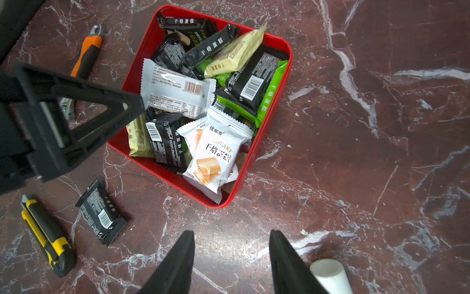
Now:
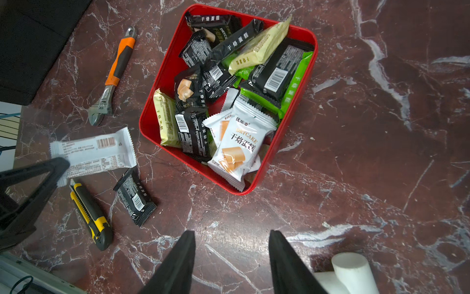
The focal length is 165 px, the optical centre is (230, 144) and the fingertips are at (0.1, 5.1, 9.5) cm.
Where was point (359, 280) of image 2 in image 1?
[337, 286]
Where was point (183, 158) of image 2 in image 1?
[155, 171]
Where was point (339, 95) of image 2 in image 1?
[313, 103]
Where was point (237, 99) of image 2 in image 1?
[211, 107]
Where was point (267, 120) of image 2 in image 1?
[243, 128]
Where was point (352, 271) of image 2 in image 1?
[330, 279]
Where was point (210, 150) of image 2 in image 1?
[186, 160]
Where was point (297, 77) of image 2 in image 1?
[273, 86]
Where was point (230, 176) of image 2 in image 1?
[206, 187]
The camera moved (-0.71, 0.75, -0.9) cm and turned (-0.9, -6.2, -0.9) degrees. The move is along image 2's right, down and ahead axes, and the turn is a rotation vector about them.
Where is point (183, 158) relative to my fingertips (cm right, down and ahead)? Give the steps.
In image 1: (155, 171)
Lens distortion: small
Corrected for the turn = (155, 171) rotated by (0.9, 6.2, 0.9) degrees = (175, 166)
Disparity in x = 175 - 183 = -8 px, too small to triangulate
Depth by eye ≈ 21.9 cm
Right of the camera = (x - centre x) · depth / focal length = (183 - 230) · 21.9 / 165 = -6.2 cm
Down from the camera = (y - centre y) · depth / focal length = (158 - 144) · 21.9 / 165 = 1.9 cm
Offset = (right, down, depth) - fingertips = (-6.2, 1.9, 21.9) - (0.1, 5.1, 9.5) = (-6.3, -3.2, 12.4) cm
Between the fingers? no
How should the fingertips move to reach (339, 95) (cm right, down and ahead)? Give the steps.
In image 1: (313, 103)
Lens distortion: small
Corrected for the turn = (313, 103) rotated by (0.9, 6.2, 0.9) degrees = (338, 99)
Disparity in y = 99 - 95 = 4 px, too small to triangulate
Depth by eye ≈ 21.0 cm
Right of the camera ≈ 13.8 cm
Down from the camera ≈ -5.8 cm
Offset = (right, down, depth) - fingertips = (13.8, -5.8, 21.0) - (0.1, 5.1, 9.5) = (13.7, -10.9, 11.5) cm
Between the fingers? no
